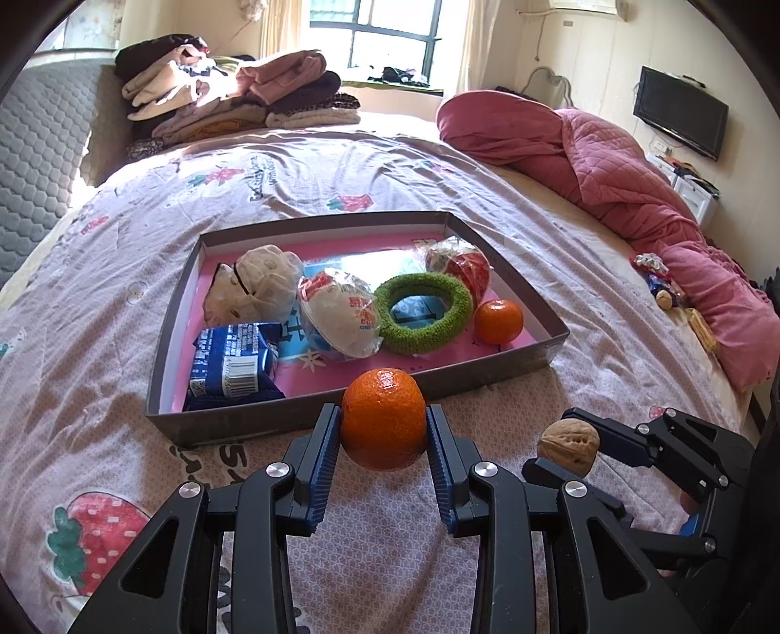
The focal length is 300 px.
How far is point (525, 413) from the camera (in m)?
0.19
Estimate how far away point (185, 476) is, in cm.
13.6
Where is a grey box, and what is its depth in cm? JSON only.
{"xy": [234, 428], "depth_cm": 15.2}
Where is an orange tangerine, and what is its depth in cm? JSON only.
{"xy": [383, 418], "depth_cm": 10.1}
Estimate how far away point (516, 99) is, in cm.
62.0
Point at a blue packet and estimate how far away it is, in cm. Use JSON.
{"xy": [235, 365], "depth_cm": 16.4}
